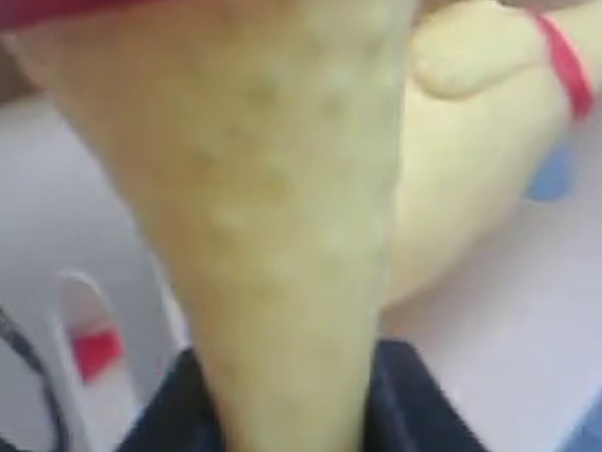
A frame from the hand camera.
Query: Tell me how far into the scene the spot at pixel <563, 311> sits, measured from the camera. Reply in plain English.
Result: The spot at pixel <563, 311> appears at a camera distance of 43.6 cm.
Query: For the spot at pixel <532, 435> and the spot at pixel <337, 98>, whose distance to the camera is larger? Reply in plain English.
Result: Given the spot at pixel <532, 435> and the spot at pixel <337, 98>, the farther one from the lens is the spot at pixel <532, 435>.
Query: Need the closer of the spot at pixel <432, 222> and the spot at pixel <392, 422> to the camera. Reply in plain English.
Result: Of the spot at pixel <432, 222> and the spot at pixel <392, 422>, the camera is closer to the spot at pixel <392, 422>.
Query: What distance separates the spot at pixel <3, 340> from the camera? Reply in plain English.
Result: From the lens, the spot at pixel <3, 340> is about 31.2 cm away.
